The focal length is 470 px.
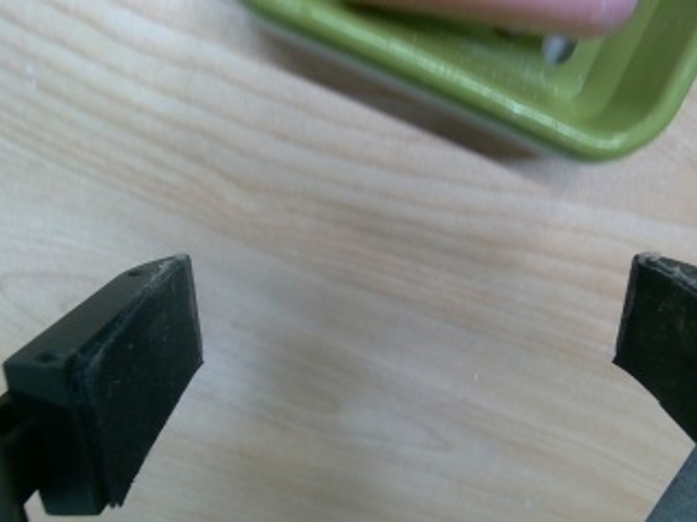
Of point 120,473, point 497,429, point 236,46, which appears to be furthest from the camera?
point 497,429

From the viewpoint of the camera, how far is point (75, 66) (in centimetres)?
15.0

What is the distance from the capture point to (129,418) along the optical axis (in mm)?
66

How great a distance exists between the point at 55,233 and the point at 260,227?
6.8 cm

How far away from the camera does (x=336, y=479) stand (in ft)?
0.608

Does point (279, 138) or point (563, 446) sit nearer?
point (279, 138)

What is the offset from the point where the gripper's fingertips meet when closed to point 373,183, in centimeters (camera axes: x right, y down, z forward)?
(-0.8, -3.4, 4.5)

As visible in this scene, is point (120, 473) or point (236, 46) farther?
point (236, 46)

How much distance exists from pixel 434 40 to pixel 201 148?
8.0cm

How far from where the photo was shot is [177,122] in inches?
6.03

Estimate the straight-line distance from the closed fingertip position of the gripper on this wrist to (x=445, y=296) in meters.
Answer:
0.057

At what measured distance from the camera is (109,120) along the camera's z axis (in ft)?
0.504

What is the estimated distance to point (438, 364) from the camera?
17.2cm

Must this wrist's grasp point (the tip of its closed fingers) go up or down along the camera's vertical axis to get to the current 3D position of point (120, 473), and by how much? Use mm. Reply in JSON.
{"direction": "down", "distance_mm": 20}

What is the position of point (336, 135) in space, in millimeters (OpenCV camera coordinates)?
(-4, -40, 153)

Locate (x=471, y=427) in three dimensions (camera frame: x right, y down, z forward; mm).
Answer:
(48, 64, 179)

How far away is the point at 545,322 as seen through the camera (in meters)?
0.167

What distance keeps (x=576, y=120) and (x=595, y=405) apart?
0.115 meters

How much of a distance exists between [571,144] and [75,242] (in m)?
0.157

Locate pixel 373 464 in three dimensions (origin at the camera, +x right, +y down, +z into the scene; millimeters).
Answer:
(10, 79, 183)

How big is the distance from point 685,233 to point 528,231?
0.186ft

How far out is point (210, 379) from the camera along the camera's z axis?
6.91 inches

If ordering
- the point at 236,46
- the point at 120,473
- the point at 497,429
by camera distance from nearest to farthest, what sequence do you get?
the point at 120,473
the point at 236,46
the point at 497,429

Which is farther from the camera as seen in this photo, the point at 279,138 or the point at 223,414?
the point at 223,414

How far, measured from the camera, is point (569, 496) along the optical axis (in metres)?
0.186

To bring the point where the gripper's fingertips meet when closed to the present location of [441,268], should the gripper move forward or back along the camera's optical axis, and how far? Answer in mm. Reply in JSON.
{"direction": "forward", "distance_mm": 52}

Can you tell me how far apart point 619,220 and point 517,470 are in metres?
0.105
